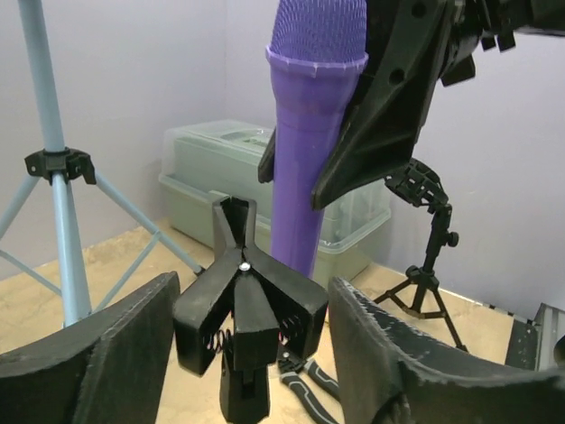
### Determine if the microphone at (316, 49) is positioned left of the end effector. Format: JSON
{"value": false}

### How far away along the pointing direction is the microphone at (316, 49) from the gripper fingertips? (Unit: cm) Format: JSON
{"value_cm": 9.3}

